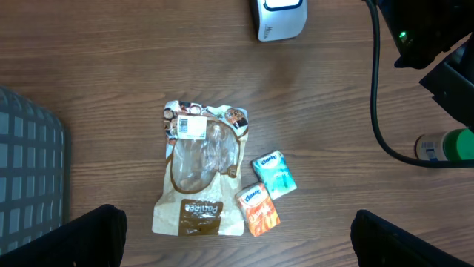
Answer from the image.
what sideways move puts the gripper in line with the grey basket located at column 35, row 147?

10.5 inches to the left

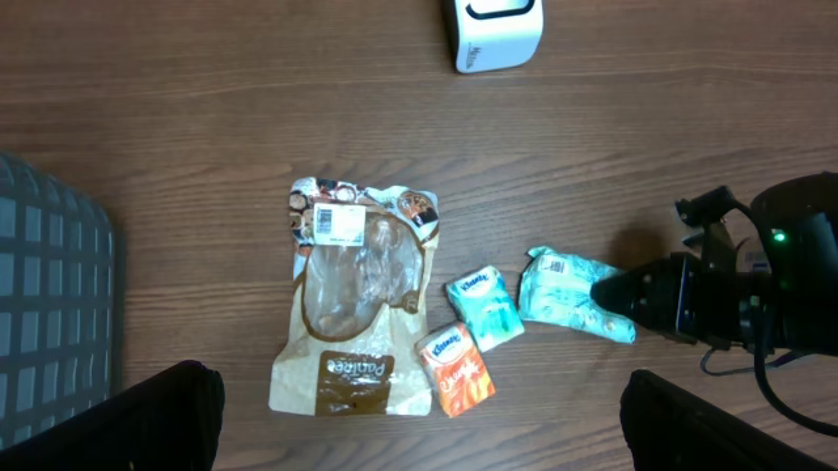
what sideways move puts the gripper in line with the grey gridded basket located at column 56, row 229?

10.5 inches to the left

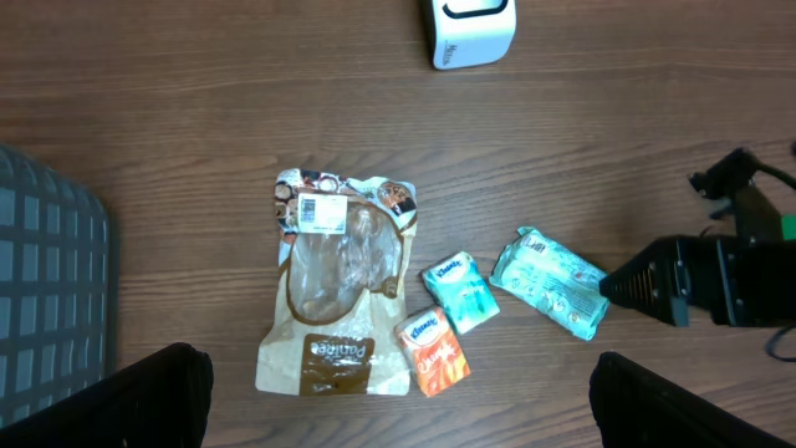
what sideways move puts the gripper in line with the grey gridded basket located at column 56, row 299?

10.3 inches to the left

